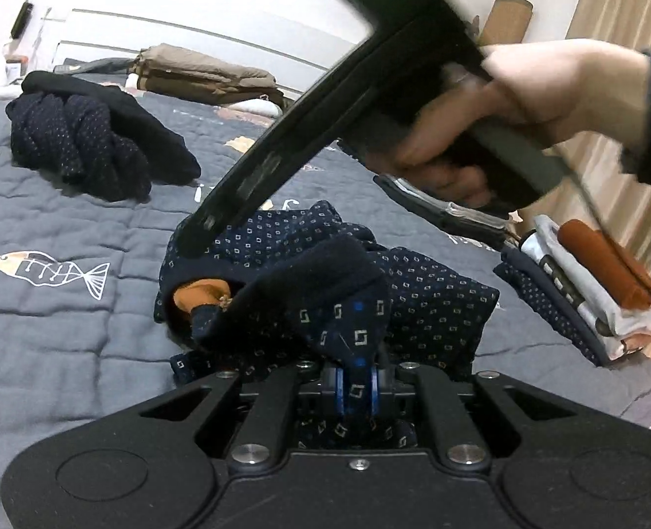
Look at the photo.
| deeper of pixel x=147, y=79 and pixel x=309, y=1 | pixel x=309, y=1 |
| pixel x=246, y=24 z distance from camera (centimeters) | 145 |
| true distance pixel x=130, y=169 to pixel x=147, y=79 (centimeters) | 105 |
